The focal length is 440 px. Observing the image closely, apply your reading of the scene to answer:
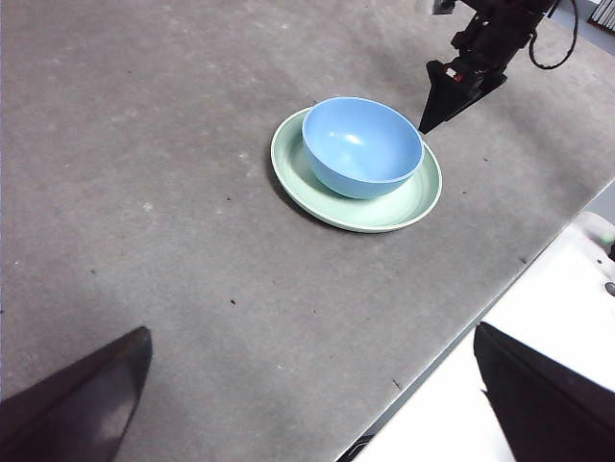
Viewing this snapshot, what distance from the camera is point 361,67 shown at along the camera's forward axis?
0.662m

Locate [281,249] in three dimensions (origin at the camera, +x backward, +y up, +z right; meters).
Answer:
(-0.431, -0.018, -0.033)

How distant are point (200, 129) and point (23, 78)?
0.215 meters

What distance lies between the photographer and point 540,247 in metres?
0.500

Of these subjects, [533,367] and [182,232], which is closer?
[533,367]

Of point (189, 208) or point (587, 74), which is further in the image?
point (587, 74)

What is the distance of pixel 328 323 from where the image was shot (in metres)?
0.393

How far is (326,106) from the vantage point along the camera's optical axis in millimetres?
498

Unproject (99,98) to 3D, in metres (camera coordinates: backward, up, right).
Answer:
(-0.516, 0.156, -0.253)

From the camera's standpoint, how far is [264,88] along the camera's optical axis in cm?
58.8

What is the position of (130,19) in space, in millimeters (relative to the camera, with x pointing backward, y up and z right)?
(-625, 302, -263)

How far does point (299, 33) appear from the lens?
689 millimetres

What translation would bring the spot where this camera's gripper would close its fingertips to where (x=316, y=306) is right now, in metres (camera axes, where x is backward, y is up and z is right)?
(-0.278, -0.039, 0.001)

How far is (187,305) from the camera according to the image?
0.378 metres

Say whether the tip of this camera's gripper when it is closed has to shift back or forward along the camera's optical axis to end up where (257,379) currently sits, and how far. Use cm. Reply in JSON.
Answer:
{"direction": "forward", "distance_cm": 22.9}

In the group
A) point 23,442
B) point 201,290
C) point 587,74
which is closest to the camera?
point 23,442

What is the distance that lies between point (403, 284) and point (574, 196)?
29.7 centimetres

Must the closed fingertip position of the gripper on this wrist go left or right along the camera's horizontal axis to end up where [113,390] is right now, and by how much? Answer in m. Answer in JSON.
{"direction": "left", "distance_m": 0.048}

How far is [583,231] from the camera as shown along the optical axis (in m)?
0.527

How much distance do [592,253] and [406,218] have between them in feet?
0.735

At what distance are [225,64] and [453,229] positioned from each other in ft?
1.235

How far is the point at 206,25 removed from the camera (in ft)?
2.144

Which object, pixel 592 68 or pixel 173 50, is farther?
pixel 592 68

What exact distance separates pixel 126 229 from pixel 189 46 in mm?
325

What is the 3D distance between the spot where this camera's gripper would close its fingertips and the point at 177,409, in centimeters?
25.2

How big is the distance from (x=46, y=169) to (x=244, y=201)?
0.649 ft

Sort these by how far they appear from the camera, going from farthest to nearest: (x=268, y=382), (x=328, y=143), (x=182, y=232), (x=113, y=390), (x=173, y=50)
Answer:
(x=173, y=50) > (x=328, y=143) > (x=182, y=232) > (x=268, y=382) > (x=113, y=390)
